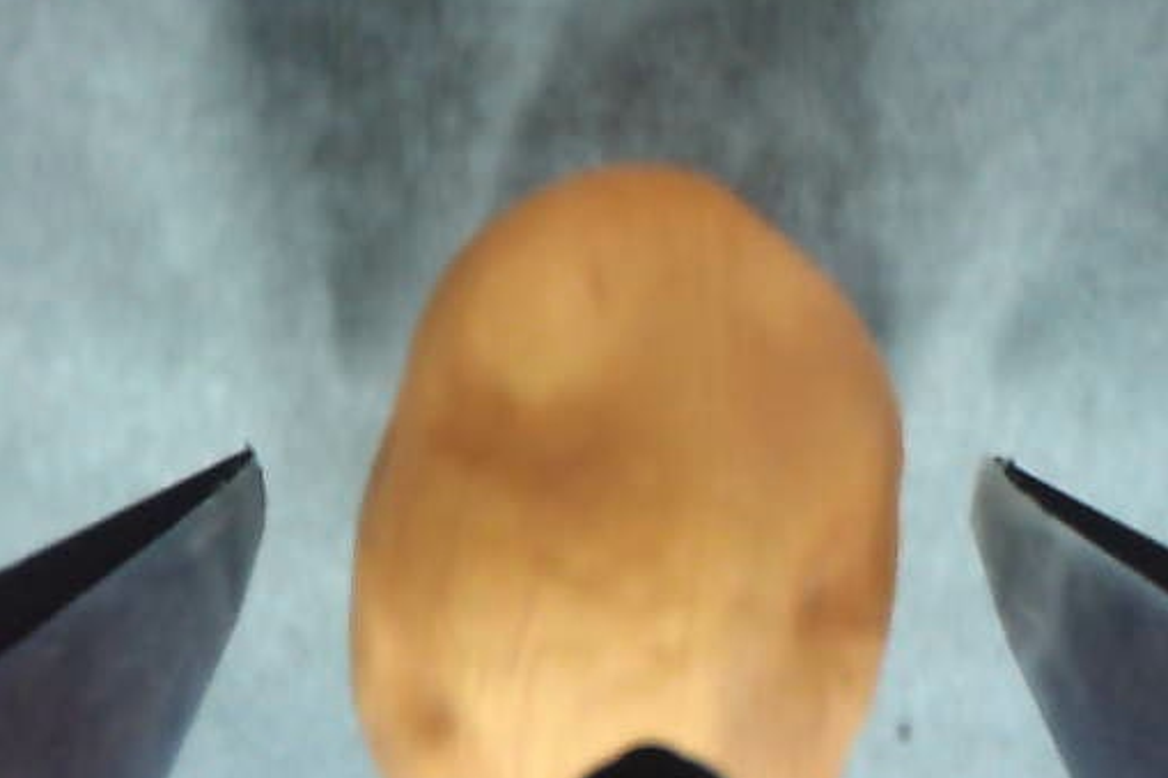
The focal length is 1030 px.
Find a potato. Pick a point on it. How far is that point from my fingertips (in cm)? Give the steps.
Where the fingertips would meet: at (637, 478), depth ~ 13.4 cm
Potato: at (627, 501), depth ~ 9.3 cm
Forward = object depth - fingertip depth = 9.3 - 13.4 = -4.1 cm
Right of the fingertips ~ -0.1 cm
Down from the fingertips ~ -0.6 cm
Total distance = sqrt(forward**2 + right**2 + down**2) = sqrt((-4.1)**2 + (-0.1)**2 + (-0.6)**2) = 4.1 cm
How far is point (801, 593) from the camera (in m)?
0.096
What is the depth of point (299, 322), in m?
0.147
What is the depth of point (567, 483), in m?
0.094
